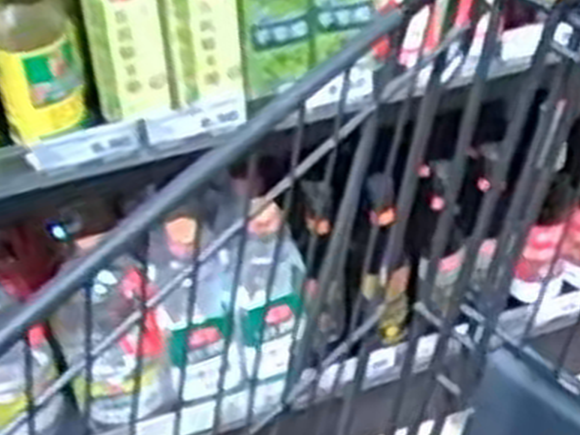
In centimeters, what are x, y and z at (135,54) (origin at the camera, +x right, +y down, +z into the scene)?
(-12.8, -13.5, 99.7)

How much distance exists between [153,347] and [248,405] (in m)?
0.139

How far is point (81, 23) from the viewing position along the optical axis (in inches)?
40.05

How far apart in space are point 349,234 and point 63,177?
0.982 ft

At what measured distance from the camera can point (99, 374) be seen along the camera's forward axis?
3.819 ft

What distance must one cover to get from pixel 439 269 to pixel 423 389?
0.499 ft

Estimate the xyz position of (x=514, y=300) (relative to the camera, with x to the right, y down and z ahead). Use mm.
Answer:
(256, 95, 1320)

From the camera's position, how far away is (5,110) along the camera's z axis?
1.023 m

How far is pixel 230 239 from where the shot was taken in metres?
1.119

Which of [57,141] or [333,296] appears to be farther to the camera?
[333,296]

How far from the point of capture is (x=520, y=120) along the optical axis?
1153 millimetres

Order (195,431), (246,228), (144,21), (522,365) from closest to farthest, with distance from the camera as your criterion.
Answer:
(522,365)
(144,21)
(246,228)
(195,431)

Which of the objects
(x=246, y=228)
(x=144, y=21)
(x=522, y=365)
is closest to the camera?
(x=522, y=365)

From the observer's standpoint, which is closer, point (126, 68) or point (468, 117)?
point (126, 68)

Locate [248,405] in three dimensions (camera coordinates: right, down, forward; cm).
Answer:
(-4.5, 20.1, 124.9)

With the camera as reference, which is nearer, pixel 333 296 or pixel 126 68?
pixel 126 68

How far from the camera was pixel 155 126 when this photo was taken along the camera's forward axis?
1.027 meters

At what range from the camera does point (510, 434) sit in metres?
0.661

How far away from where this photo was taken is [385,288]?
1.220m

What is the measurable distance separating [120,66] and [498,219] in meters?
0.451

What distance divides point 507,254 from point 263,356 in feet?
0.956

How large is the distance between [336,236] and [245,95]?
191 millimetres

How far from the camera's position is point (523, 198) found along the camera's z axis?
4.031 feet
